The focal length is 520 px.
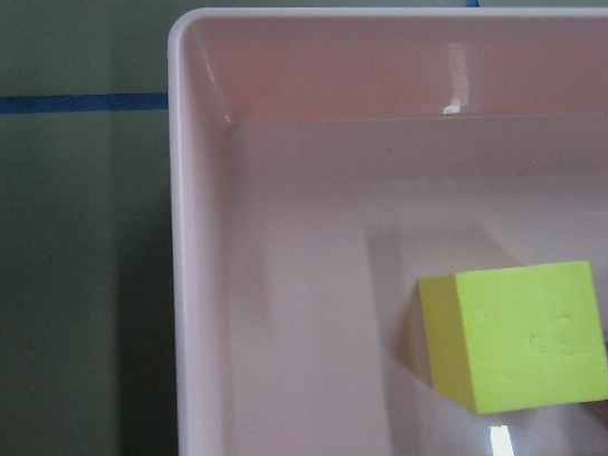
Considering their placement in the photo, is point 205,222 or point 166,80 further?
point 166,80

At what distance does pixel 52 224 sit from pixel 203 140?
11.1 centimetres

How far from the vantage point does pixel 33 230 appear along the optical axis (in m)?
0.286

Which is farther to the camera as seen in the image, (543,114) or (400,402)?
(543,114)

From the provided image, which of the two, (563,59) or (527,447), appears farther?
(527,447)

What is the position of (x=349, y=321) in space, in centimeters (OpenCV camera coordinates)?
(2.5, 5.1, 28.8)

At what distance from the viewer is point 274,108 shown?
0.284 m

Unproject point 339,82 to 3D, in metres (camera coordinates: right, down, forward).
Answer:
(0.018, -0.072, 0.259)

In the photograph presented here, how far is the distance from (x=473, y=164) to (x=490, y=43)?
0.292 feet

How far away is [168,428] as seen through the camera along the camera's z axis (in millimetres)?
276

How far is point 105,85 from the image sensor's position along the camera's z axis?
30.0cm

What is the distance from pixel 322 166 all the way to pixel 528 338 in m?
0.139

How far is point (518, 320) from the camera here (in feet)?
0.771

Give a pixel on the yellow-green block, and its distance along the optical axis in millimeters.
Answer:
(517, 337), 234 millimeters

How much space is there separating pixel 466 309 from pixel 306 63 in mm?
132

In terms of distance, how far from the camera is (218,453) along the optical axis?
228mm

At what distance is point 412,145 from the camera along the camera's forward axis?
305 mm

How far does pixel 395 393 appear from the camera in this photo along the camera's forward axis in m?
0.284
